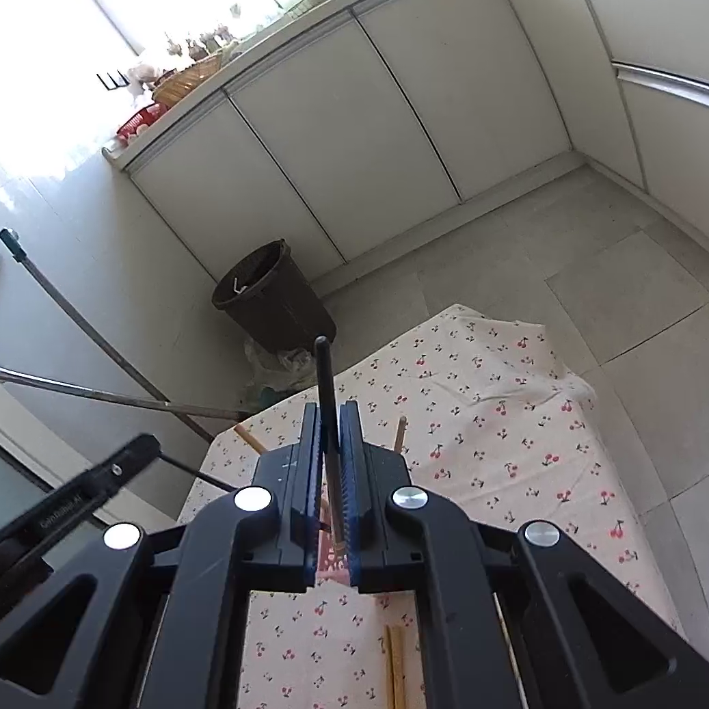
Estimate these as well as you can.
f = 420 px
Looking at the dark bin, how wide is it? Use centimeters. around 21 cm
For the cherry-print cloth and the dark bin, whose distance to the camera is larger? the dark bin
